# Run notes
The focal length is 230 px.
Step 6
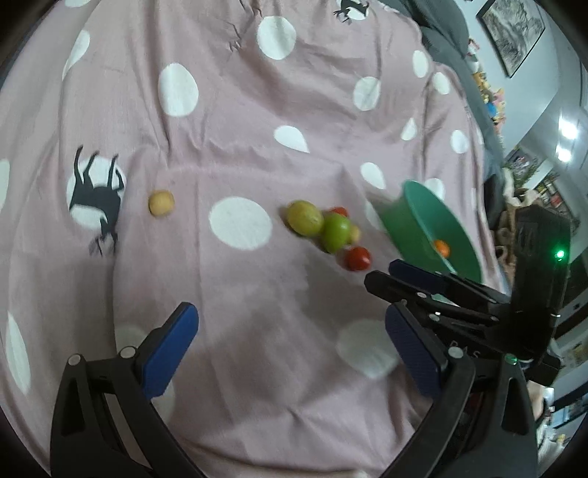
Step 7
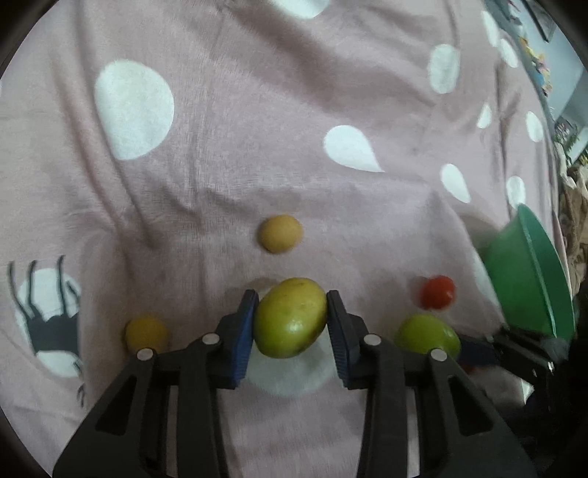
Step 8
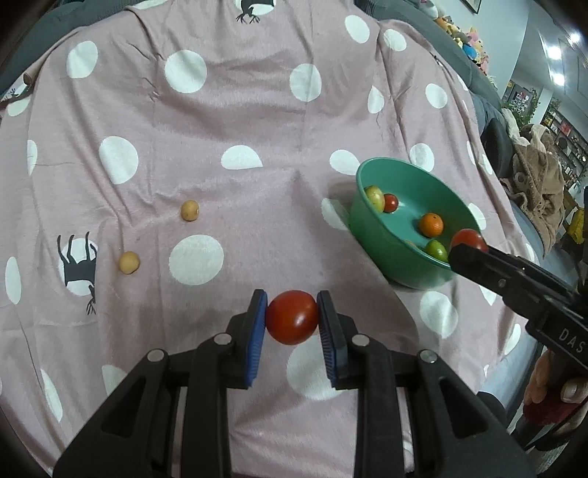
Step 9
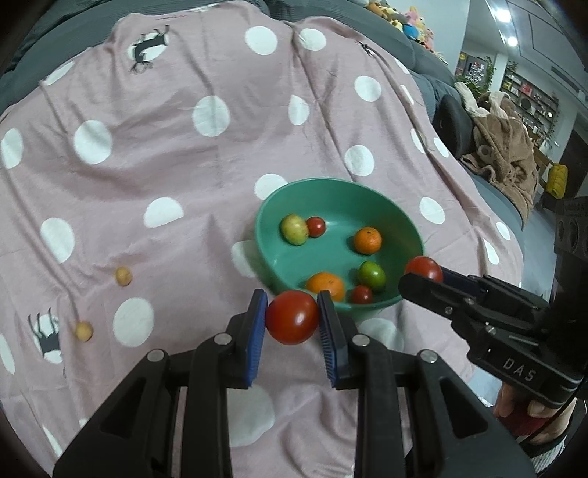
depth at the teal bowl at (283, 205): 0.301 metres.
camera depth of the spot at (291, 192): 0.302 metres.
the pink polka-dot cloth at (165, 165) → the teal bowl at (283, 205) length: 0.202 metres.
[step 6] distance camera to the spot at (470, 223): 0.494 metres.
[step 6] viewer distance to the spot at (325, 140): 0.378 metres.
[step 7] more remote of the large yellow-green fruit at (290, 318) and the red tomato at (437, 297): The red tomato.
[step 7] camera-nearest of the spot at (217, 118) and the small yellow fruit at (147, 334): The small yellow fruit at (147, 334).
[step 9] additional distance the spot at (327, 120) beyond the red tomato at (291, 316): 0.329 metres.
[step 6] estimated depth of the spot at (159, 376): 0.063 metres.
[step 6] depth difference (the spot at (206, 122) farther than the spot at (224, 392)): 0.116 metres.
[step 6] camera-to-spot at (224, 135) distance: 0.249 metres.
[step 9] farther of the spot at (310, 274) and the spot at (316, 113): The spot at (316, 113).
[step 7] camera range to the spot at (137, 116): 0.098 metres.
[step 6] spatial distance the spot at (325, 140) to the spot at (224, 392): 0.395 metres.
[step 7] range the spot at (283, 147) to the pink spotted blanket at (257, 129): 0.024 metres.
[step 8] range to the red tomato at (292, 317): 0.103 metres.
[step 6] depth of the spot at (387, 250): 0.262 metres.
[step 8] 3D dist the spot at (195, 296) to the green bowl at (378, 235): 0.198 metres.
